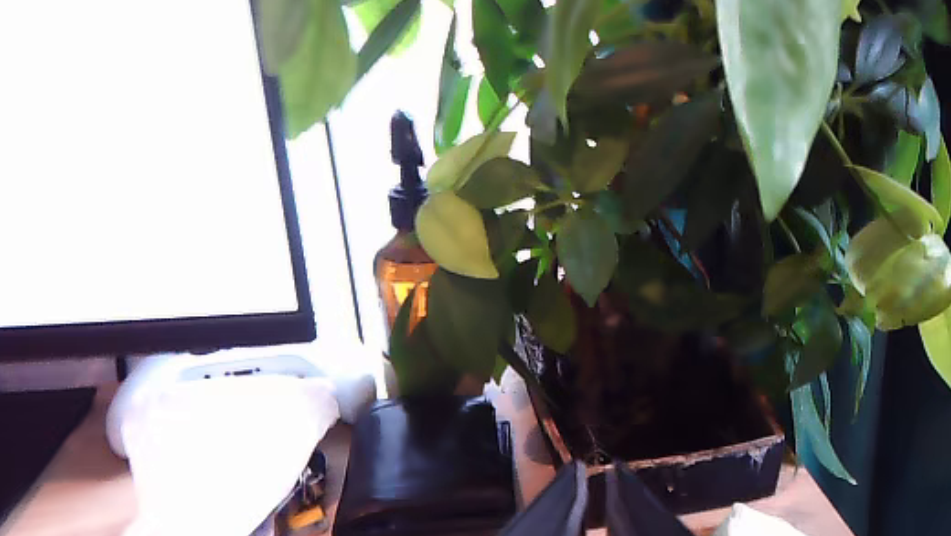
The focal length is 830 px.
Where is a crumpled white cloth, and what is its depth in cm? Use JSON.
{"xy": [213, 463], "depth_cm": 43.6}
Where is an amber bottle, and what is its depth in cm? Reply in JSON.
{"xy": [405, 271], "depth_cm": 48.9}
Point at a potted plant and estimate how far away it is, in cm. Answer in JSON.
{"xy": [701, 216], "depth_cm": 40.5}
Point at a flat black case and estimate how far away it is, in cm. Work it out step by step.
Pixel: (425, 471)
Opposite edges: (345, 478), (513, 465)
Apparent size = √((513 − 345)² + (478 − 465)²) = 169 px
Actual size ≈ 9.1 cm
Depth = focal length × actual size ÷ apparent size = 830 × 9.1 ÷ 169 = 44.7 cm
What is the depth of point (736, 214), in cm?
43.7
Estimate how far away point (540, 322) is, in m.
0.427
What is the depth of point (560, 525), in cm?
10.6
